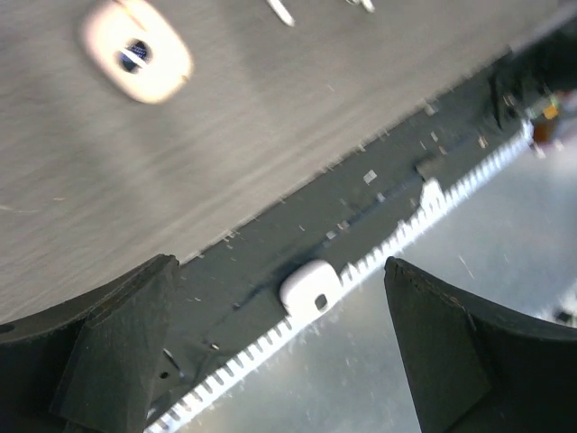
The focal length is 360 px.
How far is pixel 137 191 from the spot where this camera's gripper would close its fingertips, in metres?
0.131

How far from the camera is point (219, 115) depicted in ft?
0.800

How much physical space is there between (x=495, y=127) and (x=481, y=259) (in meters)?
0.169

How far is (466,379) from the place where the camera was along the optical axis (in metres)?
0.081

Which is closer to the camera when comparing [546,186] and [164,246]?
[164,246]

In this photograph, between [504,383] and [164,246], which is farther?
[164,246]

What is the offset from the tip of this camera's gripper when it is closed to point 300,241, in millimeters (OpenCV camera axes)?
(13, 2, 157)

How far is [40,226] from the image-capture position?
0.209 metres

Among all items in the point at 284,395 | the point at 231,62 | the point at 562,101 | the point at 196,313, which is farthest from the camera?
the point at 562,101

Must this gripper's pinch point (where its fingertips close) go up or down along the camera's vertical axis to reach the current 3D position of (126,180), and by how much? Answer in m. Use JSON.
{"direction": "up", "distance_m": 0.042}

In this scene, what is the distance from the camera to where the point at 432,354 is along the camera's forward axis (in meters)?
0.101

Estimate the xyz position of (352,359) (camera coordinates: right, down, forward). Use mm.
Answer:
(68, 153, 384)

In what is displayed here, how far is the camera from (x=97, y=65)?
20.1 cm

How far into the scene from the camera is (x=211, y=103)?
23.9 centimetres

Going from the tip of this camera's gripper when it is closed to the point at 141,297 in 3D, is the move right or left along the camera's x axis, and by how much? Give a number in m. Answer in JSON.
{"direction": "left", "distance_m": 0.043}

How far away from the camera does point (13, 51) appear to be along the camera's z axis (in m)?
0.182

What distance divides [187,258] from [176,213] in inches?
1.41

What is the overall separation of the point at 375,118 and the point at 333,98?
1.94 inches

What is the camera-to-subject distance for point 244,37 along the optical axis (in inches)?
9.35

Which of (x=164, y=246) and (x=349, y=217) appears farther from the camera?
(x=349, y=217)

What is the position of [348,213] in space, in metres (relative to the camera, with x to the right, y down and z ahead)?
(0.054, -0.005, 0.325)

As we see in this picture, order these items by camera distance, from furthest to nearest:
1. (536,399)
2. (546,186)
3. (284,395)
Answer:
(546,186), (284,395), (536,399)

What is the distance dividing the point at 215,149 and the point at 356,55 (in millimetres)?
139

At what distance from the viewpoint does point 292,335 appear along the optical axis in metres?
0.331

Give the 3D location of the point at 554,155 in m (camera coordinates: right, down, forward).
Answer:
(0.367, -0.087, 0.484)

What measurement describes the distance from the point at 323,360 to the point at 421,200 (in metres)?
0.194

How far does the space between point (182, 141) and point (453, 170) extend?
0.948ft
